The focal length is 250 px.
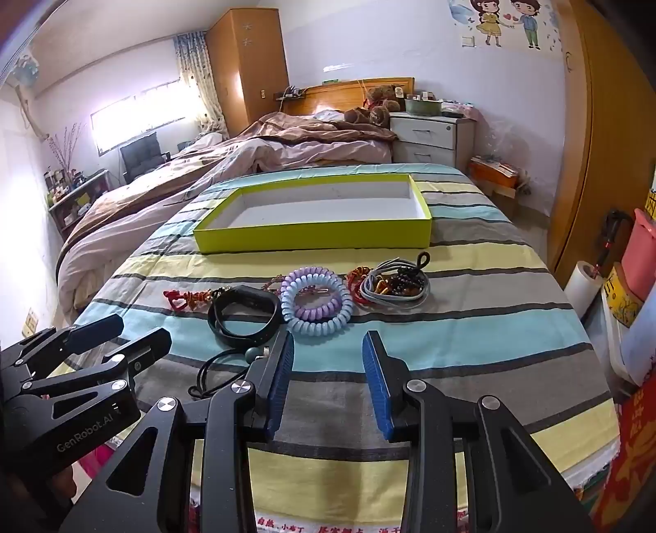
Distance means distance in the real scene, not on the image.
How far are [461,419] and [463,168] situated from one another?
4.927 ft

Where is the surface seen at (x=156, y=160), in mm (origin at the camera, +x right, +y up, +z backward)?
(-1770, 1204, -2000)

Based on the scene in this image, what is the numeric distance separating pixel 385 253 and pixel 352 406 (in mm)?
160

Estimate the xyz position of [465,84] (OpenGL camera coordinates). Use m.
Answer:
(0.889, 1.215, -1.076)

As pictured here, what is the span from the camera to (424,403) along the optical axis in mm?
68

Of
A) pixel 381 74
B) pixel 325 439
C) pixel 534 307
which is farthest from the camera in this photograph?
pixel 381 74

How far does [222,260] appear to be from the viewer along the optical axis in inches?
10.94

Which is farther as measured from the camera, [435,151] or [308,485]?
[435,151]

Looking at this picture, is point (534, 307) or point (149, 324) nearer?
point (534, 307)

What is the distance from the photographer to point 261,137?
38.27 inches

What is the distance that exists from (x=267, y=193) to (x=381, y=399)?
37.6cm

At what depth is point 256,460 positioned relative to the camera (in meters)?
0.111

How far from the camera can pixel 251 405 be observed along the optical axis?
2.89 inches

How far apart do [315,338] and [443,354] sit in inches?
3.61

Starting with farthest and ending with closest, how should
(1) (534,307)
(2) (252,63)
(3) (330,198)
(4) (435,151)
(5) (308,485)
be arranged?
(2) (252,63), (4) (435,151), (3) (330,198), (1) (534,307), (5) (308,485)

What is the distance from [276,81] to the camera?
6.574ft

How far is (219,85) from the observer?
2.061 metres

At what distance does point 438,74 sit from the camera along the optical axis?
116.2 centimetres

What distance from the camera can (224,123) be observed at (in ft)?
7.739

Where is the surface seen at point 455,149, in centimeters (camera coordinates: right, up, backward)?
(65.7, 64.0, -104.7)

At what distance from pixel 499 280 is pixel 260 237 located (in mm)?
250

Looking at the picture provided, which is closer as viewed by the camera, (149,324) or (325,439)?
(325,439)

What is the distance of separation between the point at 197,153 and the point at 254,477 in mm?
2275
